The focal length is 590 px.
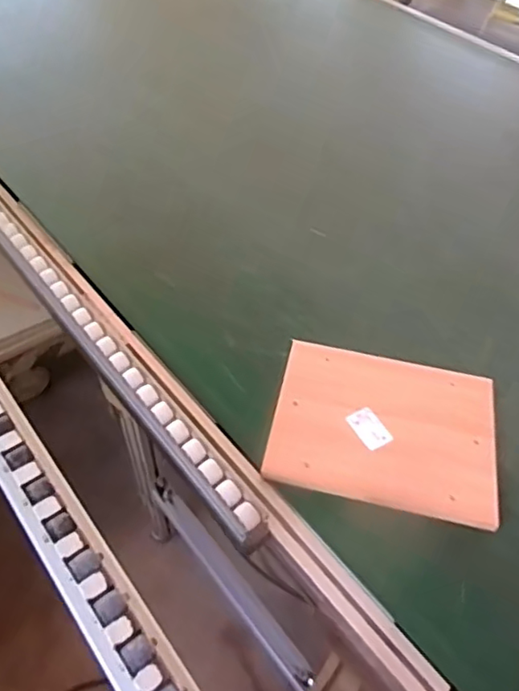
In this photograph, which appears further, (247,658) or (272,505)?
(247,658)

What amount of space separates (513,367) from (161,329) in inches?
22.20

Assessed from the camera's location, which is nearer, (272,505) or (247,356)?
(272,505)

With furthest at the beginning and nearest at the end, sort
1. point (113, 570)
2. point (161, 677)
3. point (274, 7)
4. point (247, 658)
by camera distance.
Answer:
point (274, 7) > point (247, 658) > point (113, 570) > point (161, 677)

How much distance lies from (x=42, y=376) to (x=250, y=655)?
915 mm

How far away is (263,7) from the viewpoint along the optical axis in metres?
2.138

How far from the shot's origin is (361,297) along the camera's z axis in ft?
3.278

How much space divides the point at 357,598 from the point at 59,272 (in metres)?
0.664

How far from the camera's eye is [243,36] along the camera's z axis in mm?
2220

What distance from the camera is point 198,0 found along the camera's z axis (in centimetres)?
224.8

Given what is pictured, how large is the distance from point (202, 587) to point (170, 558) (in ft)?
0.356

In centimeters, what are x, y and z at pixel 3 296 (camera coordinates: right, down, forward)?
(-69.6, -13.3, 158.6)

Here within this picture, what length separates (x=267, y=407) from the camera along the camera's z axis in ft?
2.971

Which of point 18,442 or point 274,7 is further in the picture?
point 274,7

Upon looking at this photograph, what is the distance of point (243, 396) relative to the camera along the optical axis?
0.924m

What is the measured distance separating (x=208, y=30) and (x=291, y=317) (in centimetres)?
175.6

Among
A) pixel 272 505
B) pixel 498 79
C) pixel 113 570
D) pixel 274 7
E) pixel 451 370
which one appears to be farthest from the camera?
pixel 274 7

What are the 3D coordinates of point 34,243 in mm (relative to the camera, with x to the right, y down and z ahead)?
(-386, -175, 1000)

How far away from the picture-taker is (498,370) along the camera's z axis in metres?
0.917

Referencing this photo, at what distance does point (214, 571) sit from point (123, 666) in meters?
0.665

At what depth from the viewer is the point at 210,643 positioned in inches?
55.93

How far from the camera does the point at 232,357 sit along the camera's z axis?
96.9 centimetres

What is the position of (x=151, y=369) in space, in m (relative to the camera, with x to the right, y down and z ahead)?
(-0.161, 0.036, 0.872)
